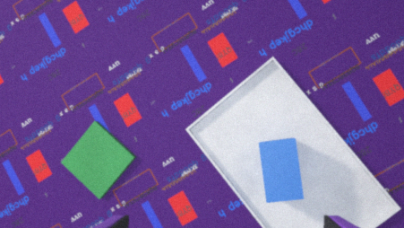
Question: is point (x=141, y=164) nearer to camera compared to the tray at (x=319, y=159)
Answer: No

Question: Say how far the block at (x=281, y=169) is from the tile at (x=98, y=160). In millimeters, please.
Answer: 278

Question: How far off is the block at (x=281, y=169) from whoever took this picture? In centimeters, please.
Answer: 35

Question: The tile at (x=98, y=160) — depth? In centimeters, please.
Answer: 47

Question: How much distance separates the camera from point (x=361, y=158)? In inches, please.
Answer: 15

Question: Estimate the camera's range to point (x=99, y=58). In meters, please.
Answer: 0.49

